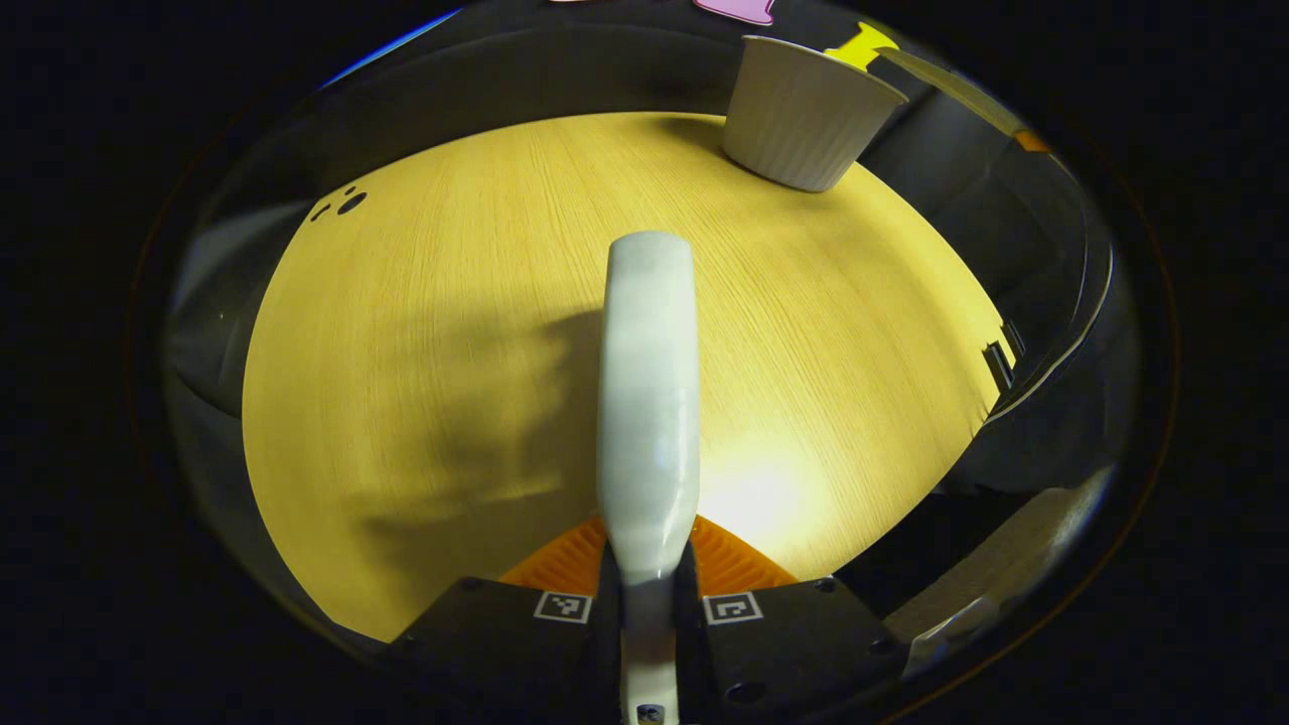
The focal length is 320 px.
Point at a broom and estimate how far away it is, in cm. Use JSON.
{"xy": [650, 403], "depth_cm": 9.7}
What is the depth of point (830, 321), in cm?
21.8
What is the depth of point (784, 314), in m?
0.21
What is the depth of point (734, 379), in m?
0.19
